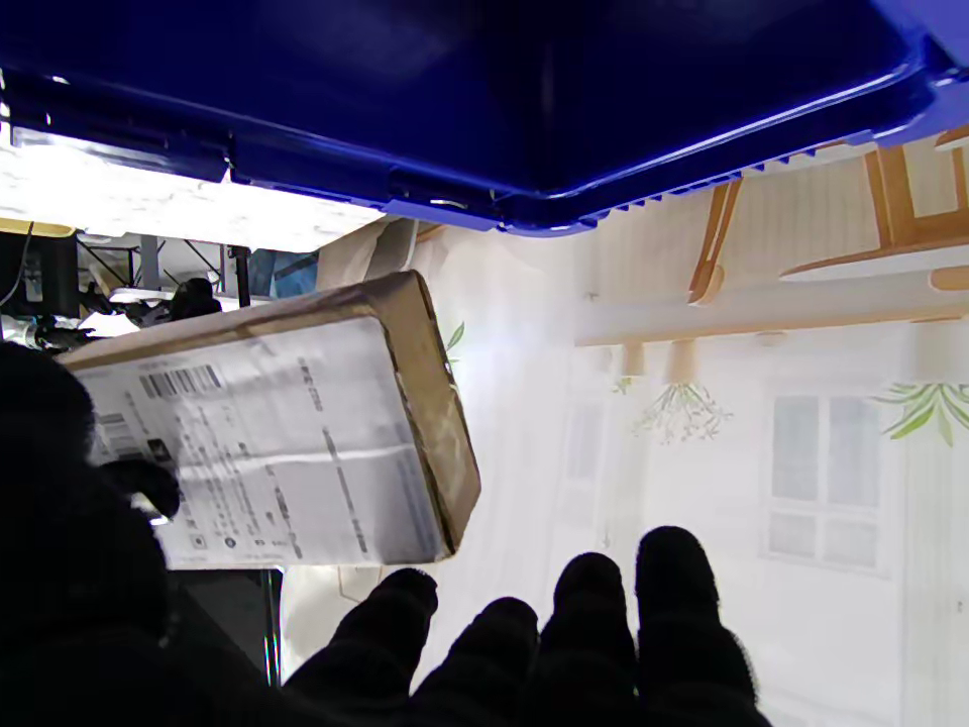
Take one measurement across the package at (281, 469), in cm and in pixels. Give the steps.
Physical size ≈ 8.4 cm
Endpoints: (246, 308), (302, 564)
Size in pixels = sqrt((302 - 246)^2 + (564 - 308)^2) = 262 px
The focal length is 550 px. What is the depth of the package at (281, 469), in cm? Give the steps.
Depth = focal length * physical size / size in pixels = 550 * 8.4 / 262 = 17.6 cm
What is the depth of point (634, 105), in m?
0.25
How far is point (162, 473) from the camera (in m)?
0.18
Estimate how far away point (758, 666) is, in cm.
49.2
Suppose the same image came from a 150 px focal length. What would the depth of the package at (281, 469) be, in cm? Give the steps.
Depth = focal length * physical size / size in pixels = 150 * 8.4 / 262 = 4.8 cm
